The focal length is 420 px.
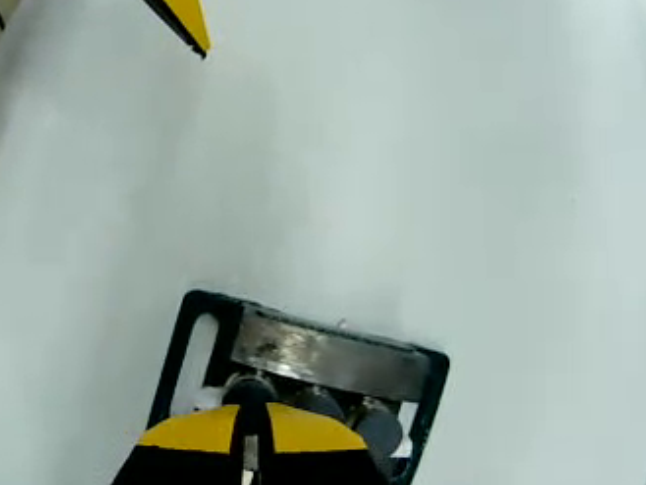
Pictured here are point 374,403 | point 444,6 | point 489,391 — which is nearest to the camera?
point 374,403

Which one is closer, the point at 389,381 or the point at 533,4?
the point at 389,381

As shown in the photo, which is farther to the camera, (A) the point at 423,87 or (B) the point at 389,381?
(A) the point at 423,87

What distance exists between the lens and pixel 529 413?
0.21 m

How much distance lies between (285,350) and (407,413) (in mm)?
88

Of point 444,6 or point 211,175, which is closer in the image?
point 211,175

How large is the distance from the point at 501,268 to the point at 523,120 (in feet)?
0.32

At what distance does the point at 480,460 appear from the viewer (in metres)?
0.21

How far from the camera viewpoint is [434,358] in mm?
202

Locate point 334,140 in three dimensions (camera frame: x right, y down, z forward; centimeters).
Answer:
(0.7, -5.4, 21.6)

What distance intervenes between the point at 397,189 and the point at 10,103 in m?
0.23

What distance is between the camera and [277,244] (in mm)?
204

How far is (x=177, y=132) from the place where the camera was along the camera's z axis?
7.98 inches

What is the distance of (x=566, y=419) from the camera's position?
8.64 inches

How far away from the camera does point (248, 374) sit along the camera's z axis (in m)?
0.15

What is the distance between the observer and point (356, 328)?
205 millimetres

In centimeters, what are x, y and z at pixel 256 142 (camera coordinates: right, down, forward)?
(-3.4, -5.2, 20.9)

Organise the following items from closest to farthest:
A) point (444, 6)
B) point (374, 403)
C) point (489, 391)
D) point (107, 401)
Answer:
point (374, 403) < point (107, 401) < point (489, 391) < point (444, 6)

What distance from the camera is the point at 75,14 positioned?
0.20m

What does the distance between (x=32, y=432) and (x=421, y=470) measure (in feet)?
0.69

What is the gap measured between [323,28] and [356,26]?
0.84 inches

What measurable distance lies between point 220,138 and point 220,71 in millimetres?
41

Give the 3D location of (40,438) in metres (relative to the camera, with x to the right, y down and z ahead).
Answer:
(-0.145, 0.112, 0.168)
